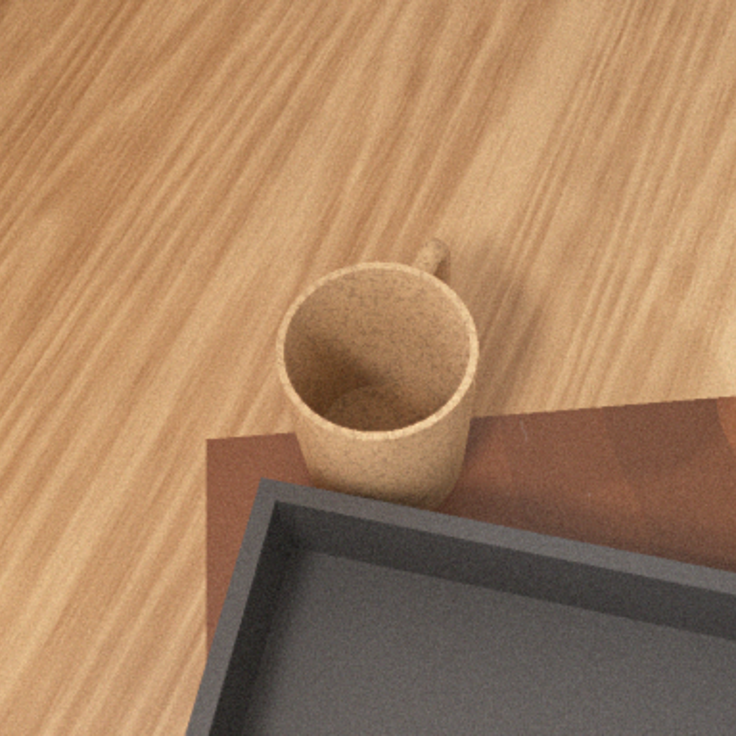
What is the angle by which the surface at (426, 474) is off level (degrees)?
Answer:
89°
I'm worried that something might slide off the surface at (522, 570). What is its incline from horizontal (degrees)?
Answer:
90°
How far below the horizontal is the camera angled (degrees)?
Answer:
62°
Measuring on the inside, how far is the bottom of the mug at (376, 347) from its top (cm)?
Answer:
9.3 centimetres
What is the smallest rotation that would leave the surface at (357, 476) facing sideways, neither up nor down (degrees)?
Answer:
1°
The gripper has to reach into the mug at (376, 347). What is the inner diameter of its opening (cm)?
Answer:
6.8 centimetres
